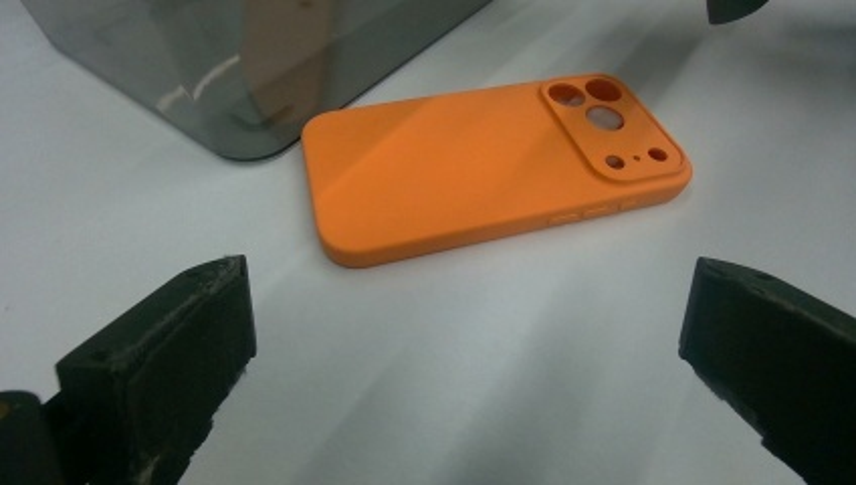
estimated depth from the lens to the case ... 17.2 cm
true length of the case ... 15.0 cm
